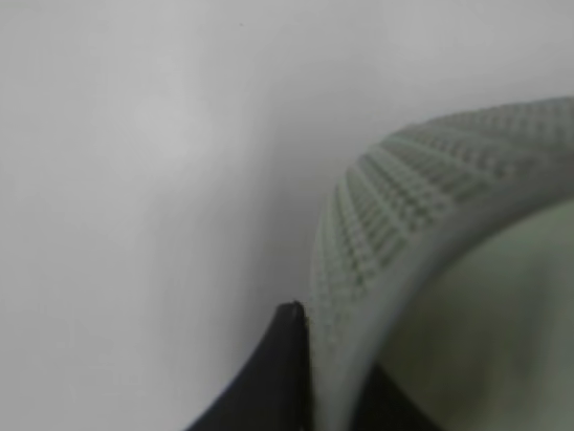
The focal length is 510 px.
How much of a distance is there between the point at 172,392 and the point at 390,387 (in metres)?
0.202

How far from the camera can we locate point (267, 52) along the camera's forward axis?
22.7cm

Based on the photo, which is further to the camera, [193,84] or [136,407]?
[136,407]

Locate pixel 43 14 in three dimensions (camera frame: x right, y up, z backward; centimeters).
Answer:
(-10.4, 8.6, -22.4)

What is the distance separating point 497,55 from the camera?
0.227 meters

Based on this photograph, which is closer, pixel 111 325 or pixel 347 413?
pixel 347 413

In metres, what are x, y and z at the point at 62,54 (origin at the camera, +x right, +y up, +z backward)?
(-0.097, 0.070, -0.227)

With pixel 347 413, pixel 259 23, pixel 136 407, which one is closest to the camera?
pixel 347 413

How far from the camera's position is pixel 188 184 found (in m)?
0.239

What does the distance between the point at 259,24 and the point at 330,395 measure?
18.1 cm

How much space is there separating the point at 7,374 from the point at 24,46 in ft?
0.509

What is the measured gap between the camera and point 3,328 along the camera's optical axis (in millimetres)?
253

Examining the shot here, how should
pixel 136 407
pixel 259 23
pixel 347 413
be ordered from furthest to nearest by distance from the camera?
1. pixel 136 407
2. pixel 259 23
3. pixel 347 413

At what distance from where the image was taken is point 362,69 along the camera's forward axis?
22.8 cm

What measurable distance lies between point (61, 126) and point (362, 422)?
0.679 ft

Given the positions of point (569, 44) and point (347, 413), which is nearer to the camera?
point (347, 413)

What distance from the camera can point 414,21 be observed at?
8.82 inches

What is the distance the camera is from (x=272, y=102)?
0.231 meters

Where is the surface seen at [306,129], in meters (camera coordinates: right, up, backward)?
(0.009, 0.039, -0.234)

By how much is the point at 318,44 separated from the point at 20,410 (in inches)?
8.98

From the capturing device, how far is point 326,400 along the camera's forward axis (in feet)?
0.289

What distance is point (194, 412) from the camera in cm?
26.3

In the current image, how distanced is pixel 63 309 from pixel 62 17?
13.3cm
